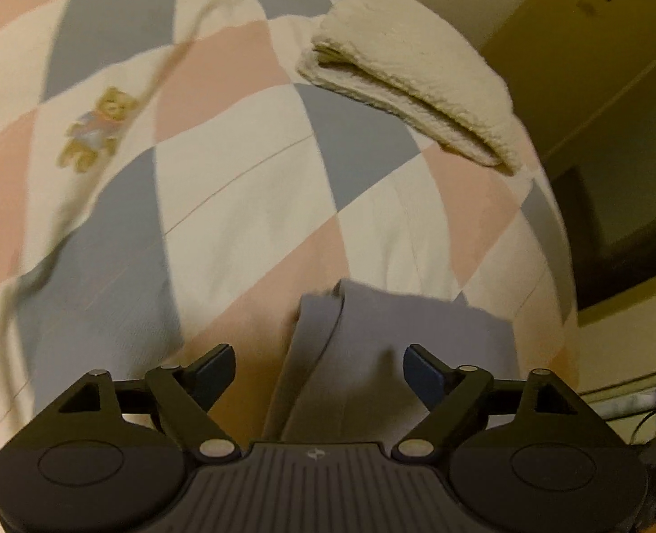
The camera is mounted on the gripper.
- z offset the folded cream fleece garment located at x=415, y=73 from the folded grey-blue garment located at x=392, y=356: 10.4 centimetres
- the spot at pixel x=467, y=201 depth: 31.9 centimetres
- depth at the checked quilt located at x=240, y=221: 20.6 centimetres
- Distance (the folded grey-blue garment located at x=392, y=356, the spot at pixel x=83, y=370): 17.5 centimetres
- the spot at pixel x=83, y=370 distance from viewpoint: 14.0 centimetres
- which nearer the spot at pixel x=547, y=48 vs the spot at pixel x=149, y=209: The spot at pixel x=149, y=209
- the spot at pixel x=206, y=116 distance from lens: 22.8 centimetres
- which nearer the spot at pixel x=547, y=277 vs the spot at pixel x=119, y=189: The spot at pixel x=119, y=189
